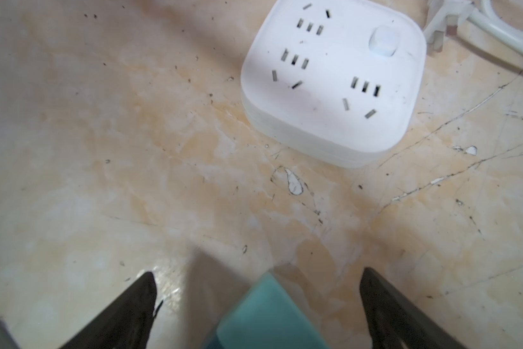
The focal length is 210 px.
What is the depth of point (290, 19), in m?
0.135
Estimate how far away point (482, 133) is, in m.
0.144
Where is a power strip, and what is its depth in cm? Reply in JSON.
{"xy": [333, 66], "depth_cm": 12.4}
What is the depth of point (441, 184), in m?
0.135
